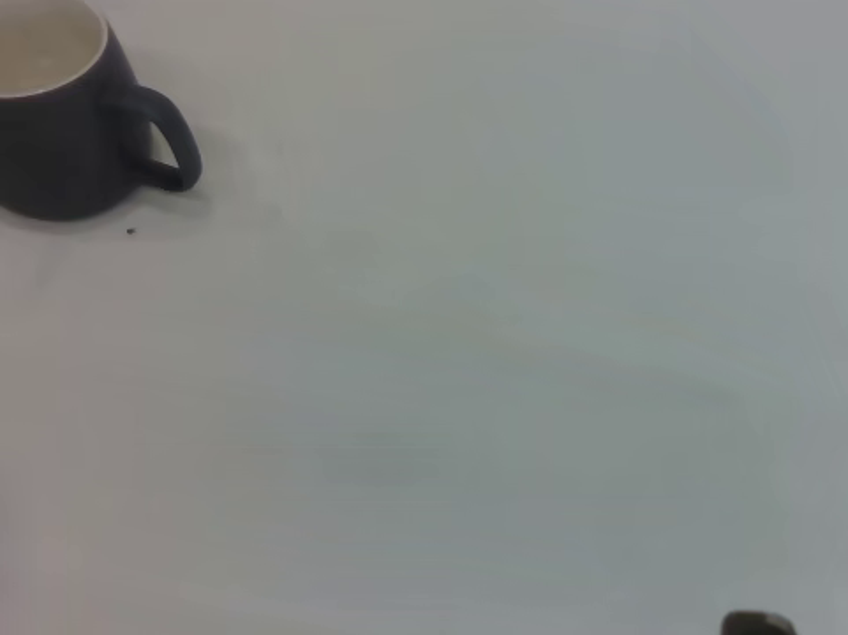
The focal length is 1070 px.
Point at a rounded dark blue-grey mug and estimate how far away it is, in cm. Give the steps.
Pixel: (76, 112)
Edge pixels: (100, 13), (100, 210)
Size in pixels = 210 - 13 = 197 px
Actual size ≈ 9.9 cm
Depth = focal length × actual size / size in pixels = 1070 × 9.9 / 197 = 53.8 cm
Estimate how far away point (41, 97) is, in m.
0.49
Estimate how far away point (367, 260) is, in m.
0.57
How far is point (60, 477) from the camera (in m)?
0.49
